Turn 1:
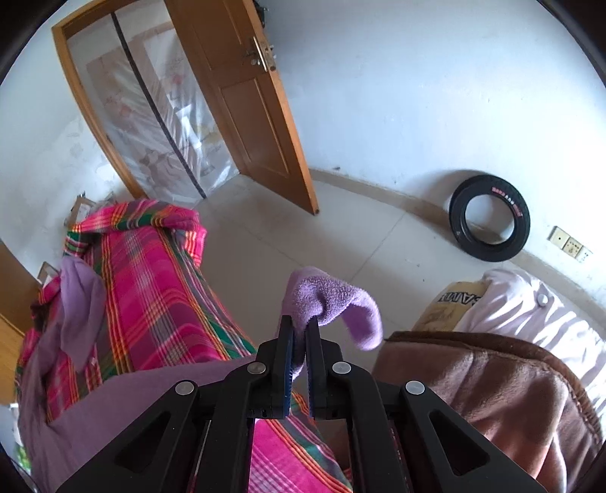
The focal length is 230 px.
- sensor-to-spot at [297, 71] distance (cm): 95
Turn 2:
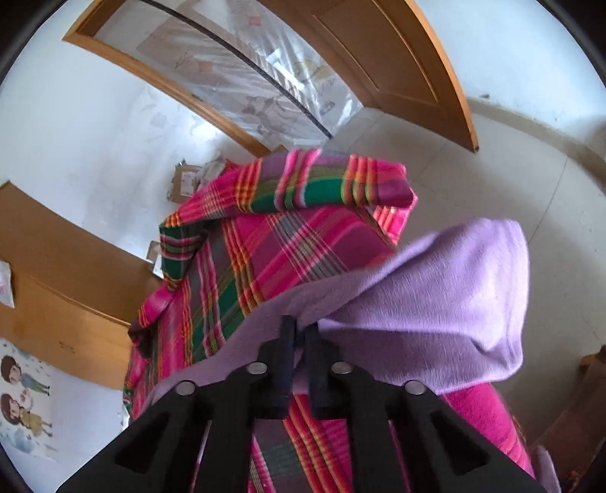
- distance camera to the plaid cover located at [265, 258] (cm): 23
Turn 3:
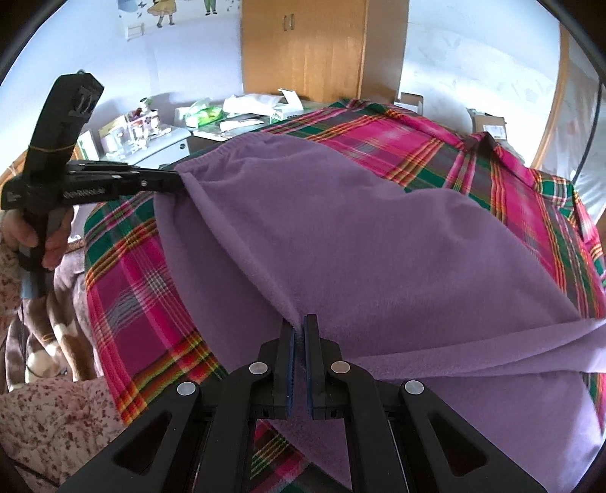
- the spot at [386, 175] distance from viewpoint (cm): 26
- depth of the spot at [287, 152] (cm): 21
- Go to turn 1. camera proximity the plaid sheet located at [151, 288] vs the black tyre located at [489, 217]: plaid sheet
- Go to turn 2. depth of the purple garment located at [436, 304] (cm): 10
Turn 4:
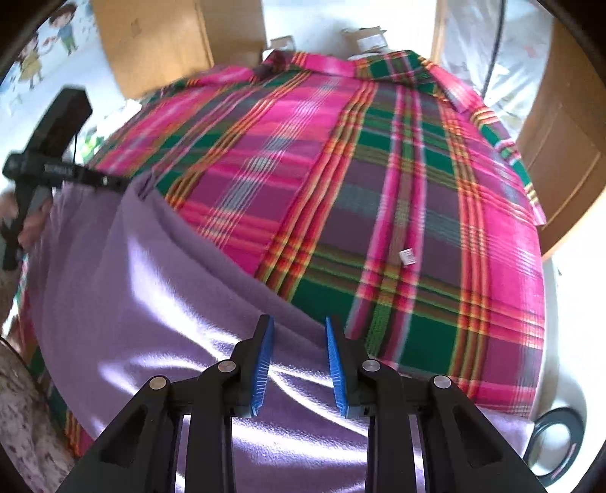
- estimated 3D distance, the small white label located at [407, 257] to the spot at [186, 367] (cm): 16
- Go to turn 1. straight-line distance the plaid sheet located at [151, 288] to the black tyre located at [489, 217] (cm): 119
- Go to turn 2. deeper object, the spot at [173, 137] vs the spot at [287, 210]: spot at [173, 137]
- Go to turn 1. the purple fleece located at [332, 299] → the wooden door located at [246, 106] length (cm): 130
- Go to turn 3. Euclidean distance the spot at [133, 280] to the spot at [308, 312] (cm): 15
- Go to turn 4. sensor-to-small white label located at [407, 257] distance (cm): 15
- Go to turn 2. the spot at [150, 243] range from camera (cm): 126
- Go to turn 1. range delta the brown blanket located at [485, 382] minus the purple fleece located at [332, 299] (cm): 12
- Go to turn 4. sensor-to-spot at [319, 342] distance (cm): 12
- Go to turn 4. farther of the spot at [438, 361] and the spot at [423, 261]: spot at [423, 261]
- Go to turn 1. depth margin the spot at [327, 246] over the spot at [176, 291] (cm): 91
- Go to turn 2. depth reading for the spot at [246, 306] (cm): 22
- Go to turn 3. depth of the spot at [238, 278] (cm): 15
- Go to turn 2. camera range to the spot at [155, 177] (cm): 106
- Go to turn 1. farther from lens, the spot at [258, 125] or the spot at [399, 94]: spot at [258, 125]
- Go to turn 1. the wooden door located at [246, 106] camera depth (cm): 104
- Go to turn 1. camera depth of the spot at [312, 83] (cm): 95
